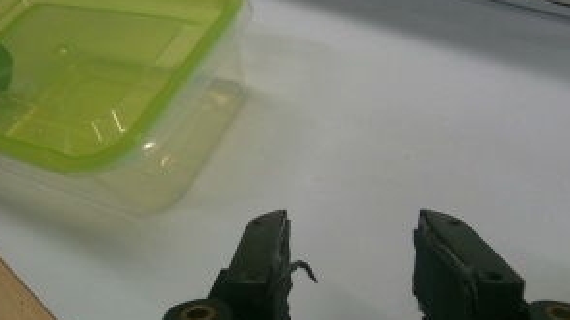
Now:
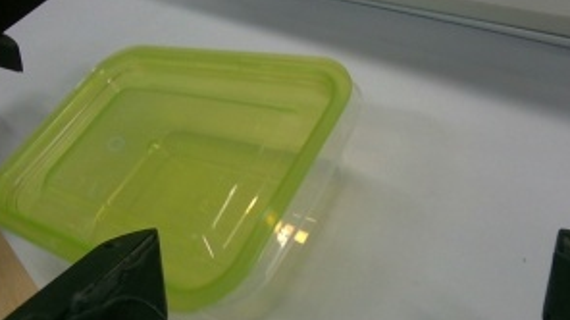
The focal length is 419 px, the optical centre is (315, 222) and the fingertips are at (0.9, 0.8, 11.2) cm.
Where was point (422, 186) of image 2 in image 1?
[315, 100]
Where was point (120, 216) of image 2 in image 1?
[37, 124]
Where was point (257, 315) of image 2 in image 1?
[157, 207]
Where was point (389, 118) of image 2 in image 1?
[289, 45]
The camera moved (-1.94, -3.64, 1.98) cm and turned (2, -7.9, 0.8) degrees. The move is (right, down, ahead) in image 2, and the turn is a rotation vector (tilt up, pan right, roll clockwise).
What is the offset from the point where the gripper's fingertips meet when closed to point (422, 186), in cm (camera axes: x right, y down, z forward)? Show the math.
In image 1: (315, 100)
Lens distortion: small
With the camera's turn undone = (315, 100) rotated by (-2, 7.9, -0.8) degrees = (371, 114)
Shift in y = 114 - 186 = -72 px
Pixels from centre = 114 - 222 = -108 px
Depth = (focal length × move down - pixels from centre × move ahead) / shift = (419 × (-3.64) - (-108) × 1.98) / (-72) = (-1525.16 - (-213.84)) / (-72) = -1311.32 / (-72) = 18.2 cm
Right of the camera = (x - centre x) × depth / focal length = (422 - 315) × 18.2 / 419 = 4.6 cm
Down from the camera = (y - centre y) × depth / focal length = (186 - 222) × 18.2 / 419 = -1.6 cm
From the fingertips = (right, down, depth) - fingertips = (4.6, -1.6, 18.2) - (0.9, 0.8, 11.2) = (3.7, -2.4, 7.0) cm
Between the fingers? no
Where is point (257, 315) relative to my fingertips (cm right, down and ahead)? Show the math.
In image 1: (157, 207)
Lens distortion: small
With the camera's turn undone = (157, 207) rotated by (-2, 7.9, -0.8) degrees = (220, 224)
Shift in y = 224 - 315 = -91 px
Pixels from centre = 224 - 222 = 2 px
Depth = (focal length × move down - pixels from centre × move ahead) / shift = (419 × (-3.64) - 2 × 1.98) / (-91) = (-1525.16 - 3.96) / (-91) = -1529.12 / (-91) = 16.8 cm
Right of the camera = (x - centre x) × depth / focal length = (257 - 315) × 16.8 / 419 = -2.3 cm
Down from the camera = (y - centre y) × depth / focal length = (315 - 222) × 16.8 / 419 = 3.7 cm
From the fingertips = (right, down, depth) - fingertips = (-2.3, 3.7, 16.8) - (0.9, 0.8, 11.2) = (-3.2, 2.9, 5.6) cm
Between the fingers? no
